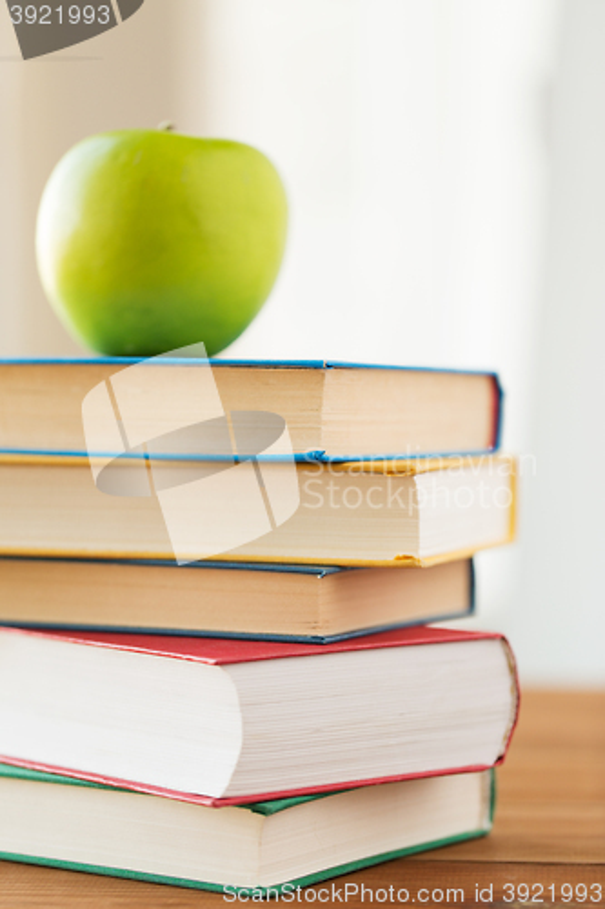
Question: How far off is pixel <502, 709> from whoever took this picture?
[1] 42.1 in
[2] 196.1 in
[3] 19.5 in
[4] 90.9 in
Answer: [3] 19.5 in

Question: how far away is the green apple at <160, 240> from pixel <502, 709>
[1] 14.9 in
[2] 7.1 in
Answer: [2] 7.1 in

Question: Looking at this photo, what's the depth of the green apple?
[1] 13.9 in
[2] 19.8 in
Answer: [2] 19.8 in

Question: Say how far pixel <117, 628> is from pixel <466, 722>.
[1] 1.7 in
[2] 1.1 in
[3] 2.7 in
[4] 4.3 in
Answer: [4] 4.3 in

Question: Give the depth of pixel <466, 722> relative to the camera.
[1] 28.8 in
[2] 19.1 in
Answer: [2] 19.1 in

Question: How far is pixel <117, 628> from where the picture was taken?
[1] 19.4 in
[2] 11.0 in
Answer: [1] 19.4 in

